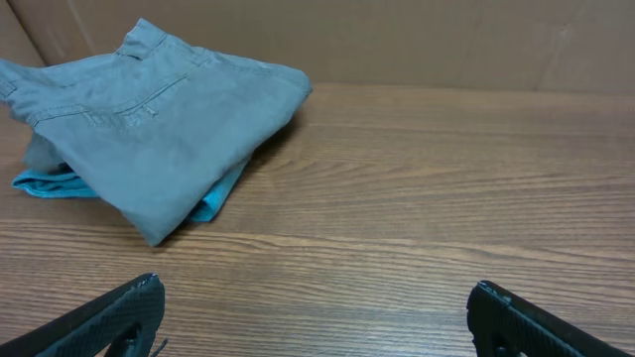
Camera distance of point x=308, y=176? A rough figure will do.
15in
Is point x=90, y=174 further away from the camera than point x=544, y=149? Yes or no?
No
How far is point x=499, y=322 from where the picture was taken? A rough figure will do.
3in
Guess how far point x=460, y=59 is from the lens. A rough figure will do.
22in
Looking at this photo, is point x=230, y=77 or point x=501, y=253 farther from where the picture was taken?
Point x=230, y=77
